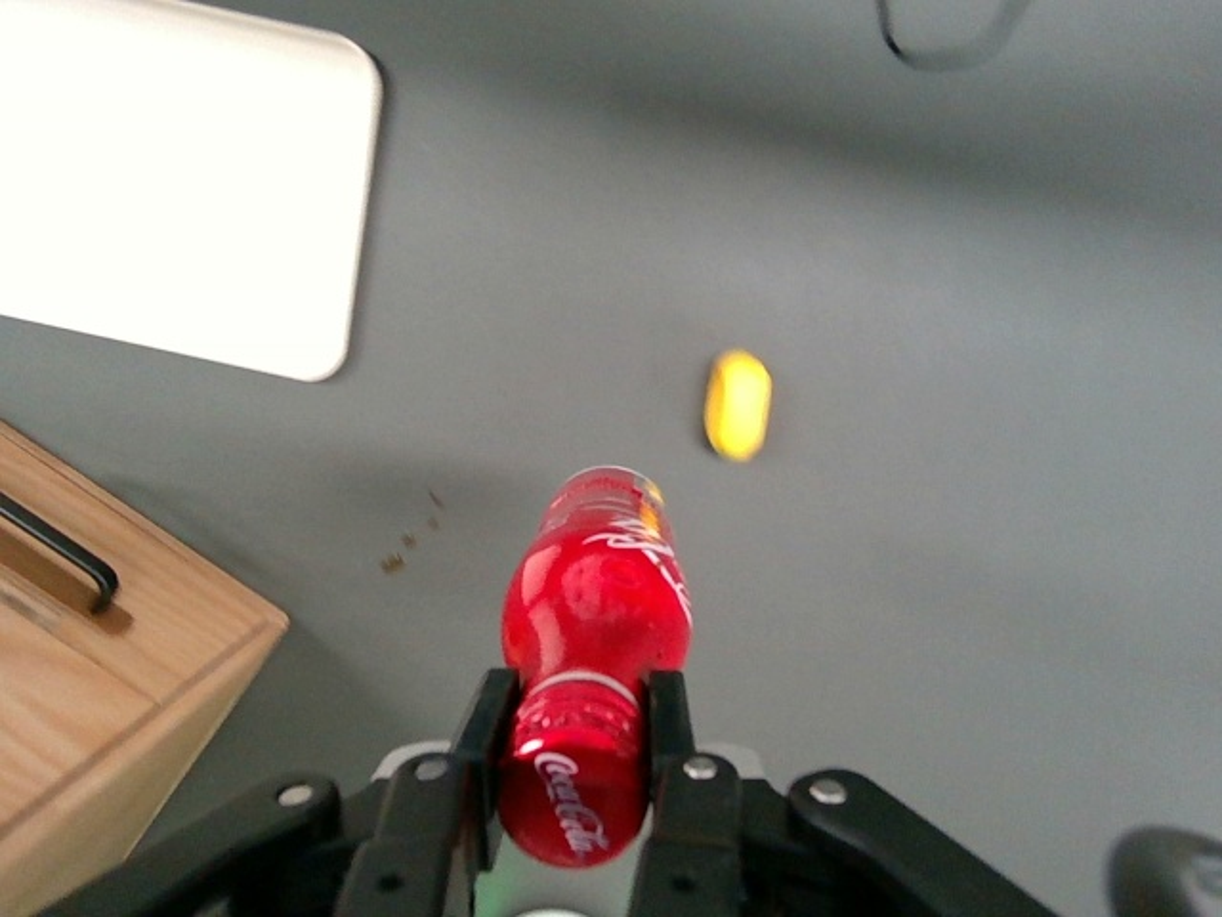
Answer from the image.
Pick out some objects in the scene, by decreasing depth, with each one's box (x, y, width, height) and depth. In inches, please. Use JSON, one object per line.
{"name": "white rectangular tray", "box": [0, 0, 382, 380], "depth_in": 23.2}
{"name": "yellow oval object", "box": [705, 350, 66, 112], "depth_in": 22.5}
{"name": "wooden drawer box", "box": [0, 424, 286, 493], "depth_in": 18.5}

